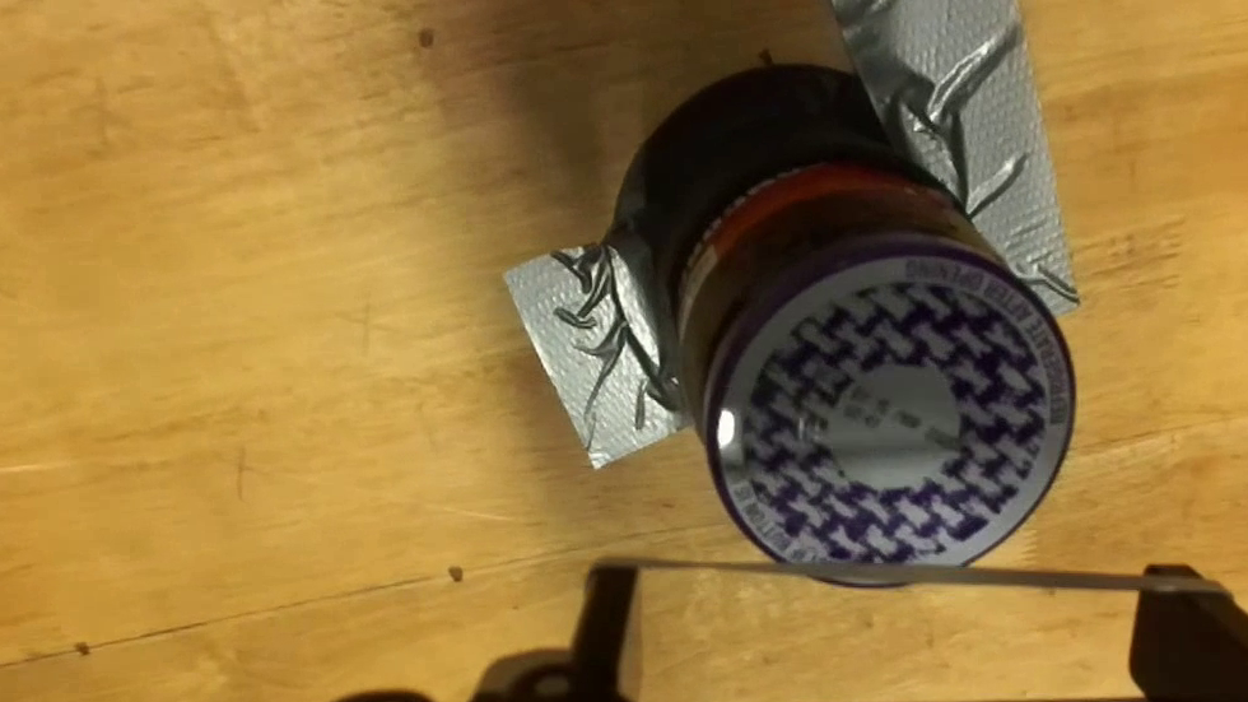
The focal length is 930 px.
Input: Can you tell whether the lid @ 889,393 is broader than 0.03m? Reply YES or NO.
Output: YES
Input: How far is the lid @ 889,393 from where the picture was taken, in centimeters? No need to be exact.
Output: 16cm
